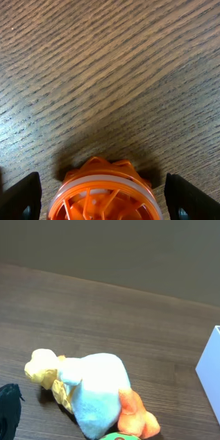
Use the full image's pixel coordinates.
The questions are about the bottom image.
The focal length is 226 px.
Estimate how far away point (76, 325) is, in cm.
43.4
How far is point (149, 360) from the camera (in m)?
0.39
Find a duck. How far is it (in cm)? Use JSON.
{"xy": [91, 395], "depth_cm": 23.5}
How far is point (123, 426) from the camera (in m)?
0.24
